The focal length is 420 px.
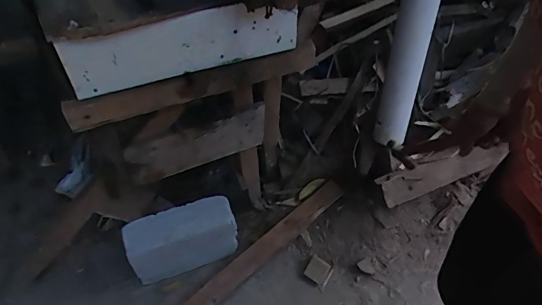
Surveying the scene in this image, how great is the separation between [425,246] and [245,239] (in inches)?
20.52

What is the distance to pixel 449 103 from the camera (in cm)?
121.2

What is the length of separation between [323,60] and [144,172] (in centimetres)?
57.2

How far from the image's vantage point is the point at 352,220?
4.138ft

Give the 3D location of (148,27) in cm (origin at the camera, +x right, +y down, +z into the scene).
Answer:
(-21.0, -21.4, 72.1)

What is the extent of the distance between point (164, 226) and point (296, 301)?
1.404 feet

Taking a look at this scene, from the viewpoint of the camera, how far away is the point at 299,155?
1.27 metres

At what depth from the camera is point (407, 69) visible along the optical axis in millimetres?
1043

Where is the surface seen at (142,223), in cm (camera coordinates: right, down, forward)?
(-33.6, 18.7, 110.4)

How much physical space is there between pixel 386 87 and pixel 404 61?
8.7cm

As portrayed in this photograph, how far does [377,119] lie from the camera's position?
1180 mm

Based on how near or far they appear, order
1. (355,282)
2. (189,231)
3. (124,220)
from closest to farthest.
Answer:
(189,231)
(355,282)
(124,220)

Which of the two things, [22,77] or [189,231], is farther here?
[22,77]

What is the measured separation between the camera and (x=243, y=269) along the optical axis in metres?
1.18

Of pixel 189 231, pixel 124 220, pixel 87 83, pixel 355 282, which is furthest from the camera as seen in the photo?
pixel 124 220

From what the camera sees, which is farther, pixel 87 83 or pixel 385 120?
pixel 385 120

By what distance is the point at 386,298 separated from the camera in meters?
1.18

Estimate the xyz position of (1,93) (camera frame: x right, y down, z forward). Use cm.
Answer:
(-79.8, -17.4, 124.6)

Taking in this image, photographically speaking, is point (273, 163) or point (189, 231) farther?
point (273, 163)

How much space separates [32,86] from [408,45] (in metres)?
1.09

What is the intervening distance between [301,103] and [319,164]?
20.5cm

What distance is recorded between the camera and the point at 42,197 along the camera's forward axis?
4.262 feet

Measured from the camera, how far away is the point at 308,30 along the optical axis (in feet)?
4.34
